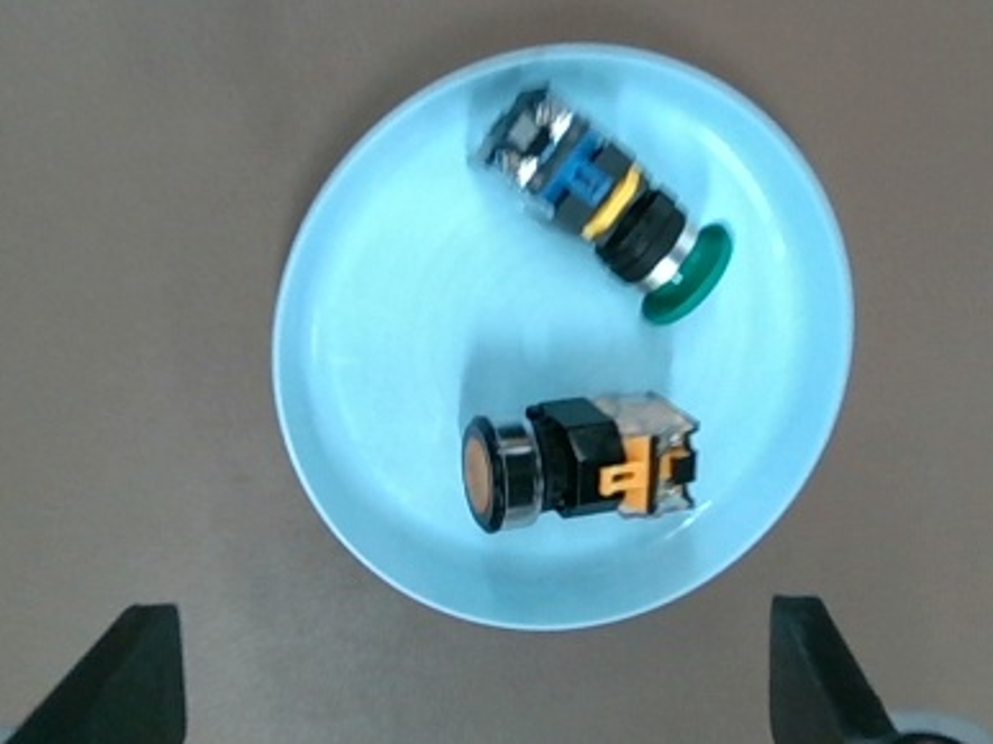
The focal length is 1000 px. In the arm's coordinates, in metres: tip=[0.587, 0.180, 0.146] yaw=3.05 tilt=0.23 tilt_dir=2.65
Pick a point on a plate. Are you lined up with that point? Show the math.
Plate: at (388, 360)
Where the gripper would land: (407, 361)
Offset right in the picture ≈ -0.006 m
Offset up in the picture ≈ 0.000 m
Picture right, in the arm's axes = (cos(yaw), sin(yaw)) = (cos(3.05), sin(3.05)) = (-0.996, 0.091)
Picture up, in the arm's axes = (-sin(yaw), cos(yaw)) = (-0.091, -0.996)
Move = offset right * picture right + offset up * picture up = -0.006 * (-0.996, 0.091) + 0.000 * (-0.091, -0.996) = (0.006, -0.001) m
Goal = tip + move = (0.587, 0.180) + (0.006, -0.001) = (0.593, 0.179) m
Distance to move = sqrt(0.006^2 + (-0.001)^2) = 0.006 m
Lined up (within 0.02 m)? 0.006 < 0.02, so yes
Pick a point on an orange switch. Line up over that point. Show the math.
Orange switch: at (583, 470)
Where the gripper would land: (407, 361)
Offset right in the picture ≈ 0.047 m
Offset up in the picture ≈ -0.026 m
Picture right, in the arm's axes = (cos(yaw), sin(yaw)) = (cos(3.05), sin(3.05)) = (-0.996, 0.091)
Picture up, in the arm's axes = (-sin(yaw), cos(yaw)) = (-0.091, -0.996)
Move = offset right * picture right + offset up * picture up = 0.047 * (-0.996, 0.091) + (-0.026) * (-0.091, -0.996) = (-0.044, 0.030) m
Goal = tip + move = (0.587, 0.180) + (-0.044, 0.030) = (0.543, 0.210) m
Distance to move = sqrt((-0.044)^2 + 0.030^2) = 0.053 m
Lined up already (within 0.02 m)? 0.053 >= 0.02, so no
